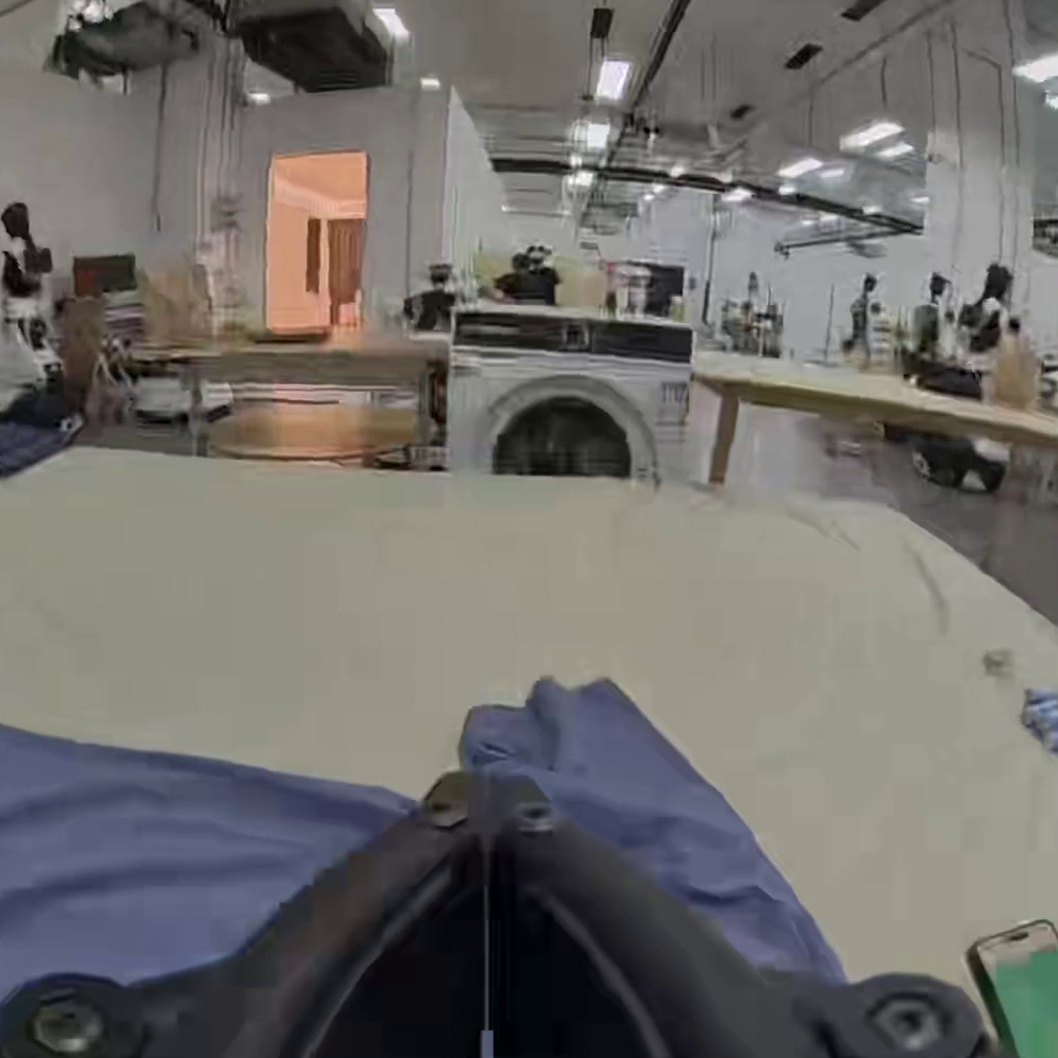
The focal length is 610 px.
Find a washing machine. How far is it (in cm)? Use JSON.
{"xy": [551, 393], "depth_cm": 140.6}
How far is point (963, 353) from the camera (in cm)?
318.2
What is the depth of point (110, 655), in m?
0.473
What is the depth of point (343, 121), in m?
5.361
